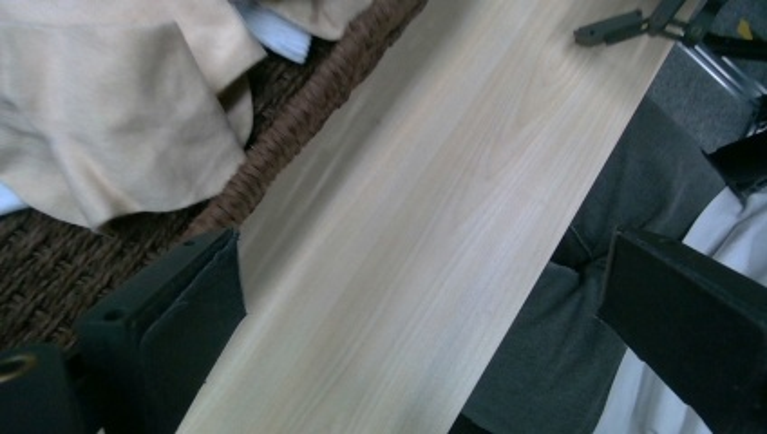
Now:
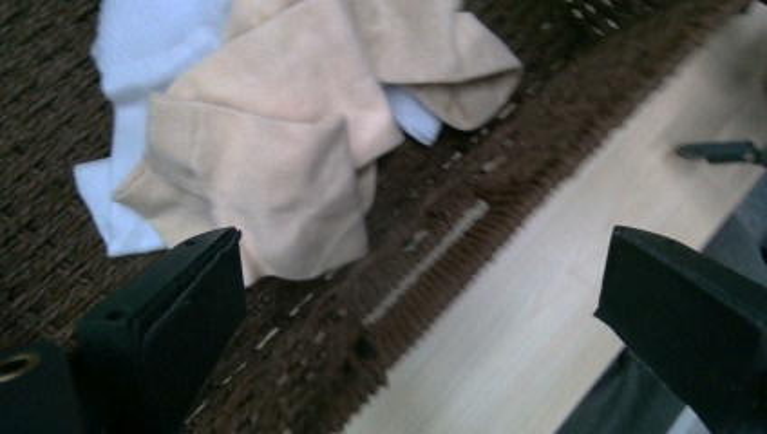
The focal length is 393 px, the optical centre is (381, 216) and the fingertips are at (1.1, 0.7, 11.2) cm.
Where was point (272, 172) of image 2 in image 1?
[96, 86]
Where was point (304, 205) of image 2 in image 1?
[151, 124]
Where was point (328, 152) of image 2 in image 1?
[161, 61]
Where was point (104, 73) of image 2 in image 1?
out of view
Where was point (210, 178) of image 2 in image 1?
[36, 107]
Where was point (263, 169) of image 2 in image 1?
[86, 85]
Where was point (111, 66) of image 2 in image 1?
out of view
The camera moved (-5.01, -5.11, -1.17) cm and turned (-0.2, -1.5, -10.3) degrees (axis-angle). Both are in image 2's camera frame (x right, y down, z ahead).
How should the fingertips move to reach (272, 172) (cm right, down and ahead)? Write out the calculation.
Match in image 1: (96, 86)
Lens distortion: small
Corrected for the turn = (96, 86) rotated by (0.2, 1.5, 10.3) degrees = (138, 40)
Parallax in x = 138 - 272 = -134 px
Pixels from centre = 138 - 381 = -243 px
Depth = (focal length · move right - pixels from centre · move ahead) / parallax = (393 · (-5.01) - (-243) · (-1.17)) / (-134) = (-1968.93 - 284.31) / (-134) = -2253.24 / (-134) = 16.8 cm
Right of the camera = (x - centre x) · depth / focal length = (272 - 381) · 16.8 / 393 = -4.7 cm
Down from the camera = (y - centre y) · depth / focal length = (172 - 216) · 16.8 / 393 = -1.9 cm
Offset = (right, down, depth) - fingertips = (-4.7, -1.9, 16.8) - (1.1, 0.7, 11.2) = (-5.8, -2.6, 5.6) cm
Between the fingers? no
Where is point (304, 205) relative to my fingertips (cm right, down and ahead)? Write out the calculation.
Match in image 1: (151, 124)
Lens distortion: small
Corrected for the turn = (151, 124) rotated by (0.2, 1.5, 10.3) degrees = (184, 86)
Parallax in x = 184 - 304 = -120 px
Pixels from centre = 184 - 381 = -197 px
Depth = (focal length · move right - pixels from centre · move ahead) / parallax = (393 · (-5.01) - (-197) · (-1.17)) / (-120) = (-1968.93 - 230.49) / (-120) = -2199.42 / (-120) = 18.3 cm
Right of the camera = (x - centre x) · depth / focal length = (304 - 381) · 18.3 / 393 = -3.6 cm
Down from the camera = (y - centre y) · depth / focal length = (205 - 216) · 18.3 / 393 = -0.5 cm
Offset = (right, down, depth) - fingertips = (-3.6, -0.5, 18.3) - (1.1, 0.7, 11.2) = (-4.7, -1.2, 7.1) cm
Between the fingers? no
